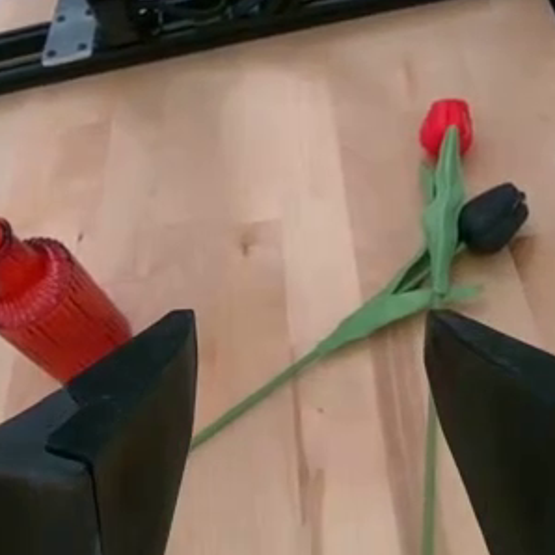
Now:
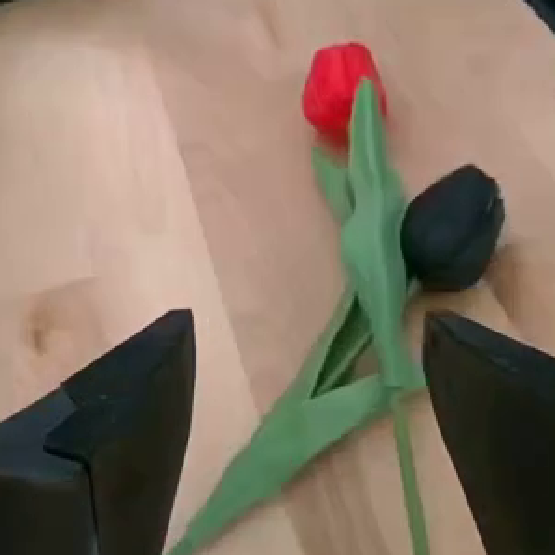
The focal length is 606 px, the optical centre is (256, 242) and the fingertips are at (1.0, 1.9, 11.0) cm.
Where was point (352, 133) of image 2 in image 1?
[440, 156]
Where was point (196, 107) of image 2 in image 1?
[353, 124]
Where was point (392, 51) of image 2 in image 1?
[487, 103]
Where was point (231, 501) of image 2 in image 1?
[342, 337]
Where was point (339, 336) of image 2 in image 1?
[413, 267]
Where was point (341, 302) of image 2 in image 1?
[419, 250]
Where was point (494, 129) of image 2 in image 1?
[542, 162]
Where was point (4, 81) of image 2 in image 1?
[236, 95]
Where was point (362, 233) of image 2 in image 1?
[434, 214]
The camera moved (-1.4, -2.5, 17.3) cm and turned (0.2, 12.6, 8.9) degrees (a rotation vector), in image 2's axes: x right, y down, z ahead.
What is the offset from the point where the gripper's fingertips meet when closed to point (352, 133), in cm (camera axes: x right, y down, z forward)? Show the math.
In image 1: (440, 156)
Lens distortion: small
Corrected for the turn = (440, 156) rotated by (-0.2, -12.6, -8.9) degrees = (287, 145)
Parallax in x = 287 - 352 = -65 px
Pixels from centre = 287 - 256 = 31 px
Depth = (focal length * move right - pixels from centre * move ahead) / parallax = (606 * (-1.4) - 31 * 17.3) / (-65) = (-848.4 - 536.3) / (-65) = -1384.7 / (-65) = 21.3 cm
Right of the camera = (x - centre x) * depth / focal length = (352 - 256) * 21.3 / 606 = 3.4 cm
Down from the camera = (y - centre y) * depth / focal length = (133 - 242) * 21.3 / 606 = -3.8 cm
From the fingertips = (right, down, depth) - fingertips = (3.4, -3.8, 21.3) - (1.0, 1.9, 11.0) = (2.4, -5.7, 10.3) cm
Would closing now pinch that exact spot? no
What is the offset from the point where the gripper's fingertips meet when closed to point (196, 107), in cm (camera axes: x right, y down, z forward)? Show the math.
In image 1: (353, 124)
Lens distortion: small, but the shift is too small to rely on once the turn is undone
Estimated depth ≈ 28.7 cm
Right of the camera = (x - centre x) * depth / focal length = (196 - 256) * 28.7 / 606 = -2.8 cm
Down from the camera = (y - centre y) * depth / focal length = (107 - 242) * 28.7 / 606 = -6.4 cm
From the fingertips = (right, down, depth) - fingertips = (-2.8, -6.4, 28.7) - (1.0, 1.9, 11.0) = (-3.8, -8.3, 17.7) cm
Would closing now pinch that exact spot? no
